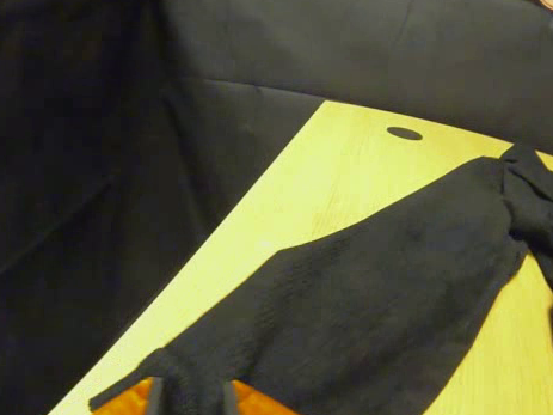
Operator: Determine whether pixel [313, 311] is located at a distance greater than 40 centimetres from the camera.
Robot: No
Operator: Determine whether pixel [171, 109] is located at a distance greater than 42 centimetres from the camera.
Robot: Yes
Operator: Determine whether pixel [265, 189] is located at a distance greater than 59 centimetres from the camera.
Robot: No
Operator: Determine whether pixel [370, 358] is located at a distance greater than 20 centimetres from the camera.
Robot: No
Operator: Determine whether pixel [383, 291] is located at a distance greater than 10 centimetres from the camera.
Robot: Yes
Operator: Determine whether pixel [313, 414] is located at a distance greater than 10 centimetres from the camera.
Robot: Yes
